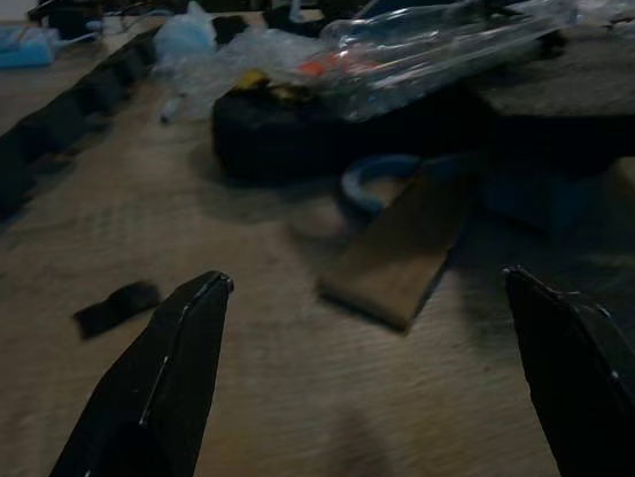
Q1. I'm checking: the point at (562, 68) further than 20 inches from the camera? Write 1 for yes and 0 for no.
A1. 0

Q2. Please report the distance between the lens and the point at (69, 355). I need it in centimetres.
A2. 15.8

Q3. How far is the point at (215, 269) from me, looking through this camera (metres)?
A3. 0.192

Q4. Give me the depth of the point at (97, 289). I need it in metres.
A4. 0.184

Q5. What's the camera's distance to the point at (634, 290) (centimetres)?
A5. 17.8

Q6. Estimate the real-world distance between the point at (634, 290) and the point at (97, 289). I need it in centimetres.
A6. 20.7

